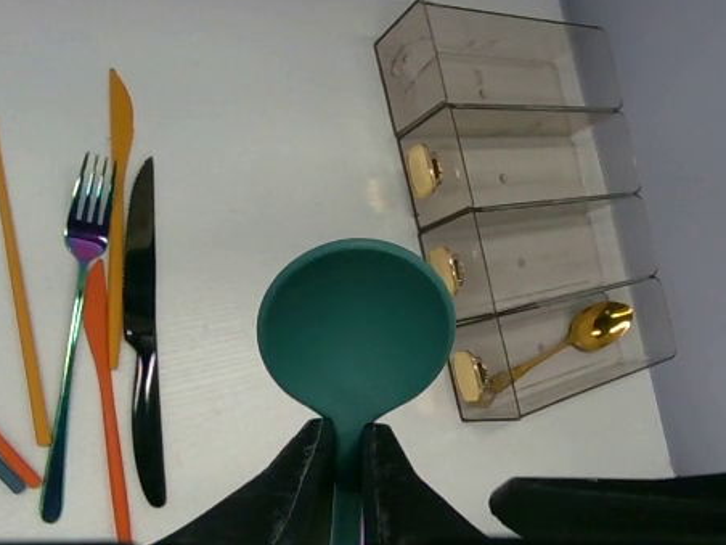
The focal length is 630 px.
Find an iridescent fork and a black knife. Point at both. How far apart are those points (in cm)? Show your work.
Iridescent fork: pixel (87, 224), depth ~ 36.8 cm
Black knife: pixel (138, 285), depth ~ 38.1 cm
Difference across the image ~ 4.3 cm
Depth difference = 38.1 - 36.8 = 1.3 cm
Distance = sqrt(difference across the image**2 + depth difference**2) = sqrt(4.3**2 + 1.3**2) = 4.5 cm
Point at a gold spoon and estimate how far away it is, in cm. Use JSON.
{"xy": [598, 325], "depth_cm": 57.5}
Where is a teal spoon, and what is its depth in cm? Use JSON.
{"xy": [355, 317], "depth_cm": 13.0}
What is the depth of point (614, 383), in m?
0.620
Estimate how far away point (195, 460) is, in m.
0.390
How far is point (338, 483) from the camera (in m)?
0.140
